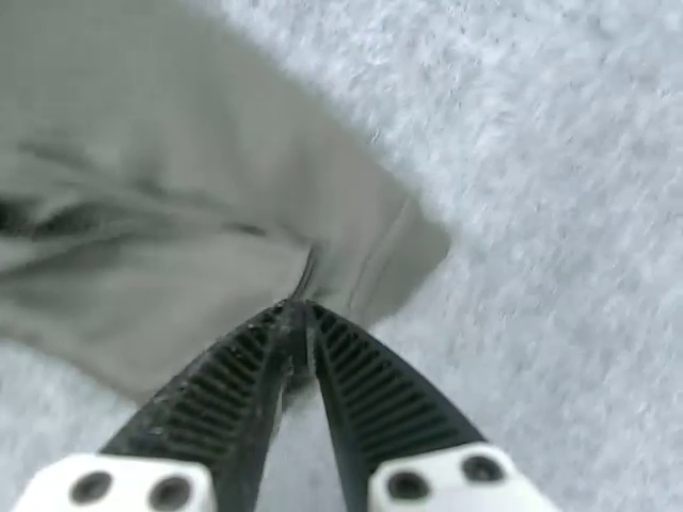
Q1. In this photo, does the point at (x=609, y=429) lie less than 40cm from the point the shot was taken from? (Y/N)
A1. Y

Q2. At what distance from the camera does the point at (x=154, y=366) appear?
A2. 19.3cm

Q3. Need depth of the point at (x=503, y=253) from the camera.
A3. 20.7cm

Q4. please estimate depth for the point at (x=645, y=209)
A4. 21.1cm

